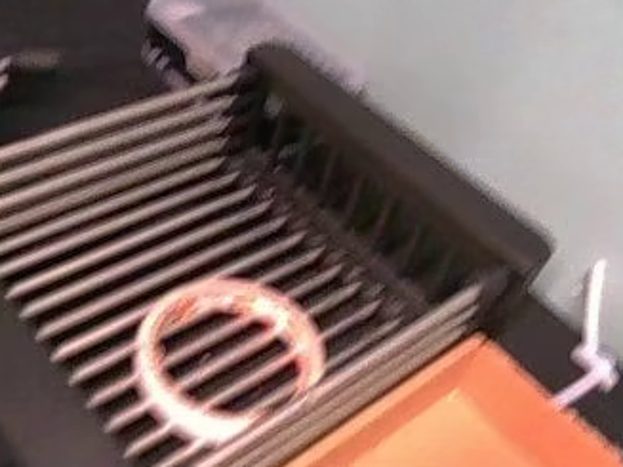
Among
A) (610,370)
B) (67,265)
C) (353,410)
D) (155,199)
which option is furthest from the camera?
(155,199)

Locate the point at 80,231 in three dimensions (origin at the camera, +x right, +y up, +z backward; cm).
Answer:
(-13.6, 0.1, -43.2)

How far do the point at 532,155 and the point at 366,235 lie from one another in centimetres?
11.0

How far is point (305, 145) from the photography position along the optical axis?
0.452 m

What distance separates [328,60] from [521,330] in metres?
0.230

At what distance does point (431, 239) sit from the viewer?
411 millimetres

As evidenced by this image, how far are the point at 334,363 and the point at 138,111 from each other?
17.4 centimetres

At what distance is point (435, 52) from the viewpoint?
0.496 metres

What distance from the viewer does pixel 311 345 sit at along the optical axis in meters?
0.382

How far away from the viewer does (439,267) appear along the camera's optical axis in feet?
1.351

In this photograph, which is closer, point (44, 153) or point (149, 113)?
point (44, 153)

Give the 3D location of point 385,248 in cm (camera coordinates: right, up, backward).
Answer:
(4.2, -0.9, -44.2)

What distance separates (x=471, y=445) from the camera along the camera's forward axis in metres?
0.385

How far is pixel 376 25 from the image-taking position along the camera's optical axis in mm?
527

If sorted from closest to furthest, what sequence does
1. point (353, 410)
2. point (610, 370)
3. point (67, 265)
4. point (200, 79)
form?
point (353, 410) → point (67, 265) → point (610, 370) → point (200, 79)

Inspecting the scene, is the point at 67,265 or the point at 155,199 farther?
the point at 155,199

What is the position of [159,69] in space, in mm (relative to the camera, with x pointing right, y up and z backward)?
(-118, 126, -578)

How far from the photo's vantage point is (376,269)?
0.442 metres

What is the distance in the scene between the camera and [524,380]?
0.373 m

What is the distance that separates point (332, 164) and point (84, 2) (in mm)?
332

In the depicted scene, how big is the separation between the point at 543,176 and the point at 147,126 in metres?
0.235

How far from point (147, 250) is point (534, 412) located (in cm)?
22.7
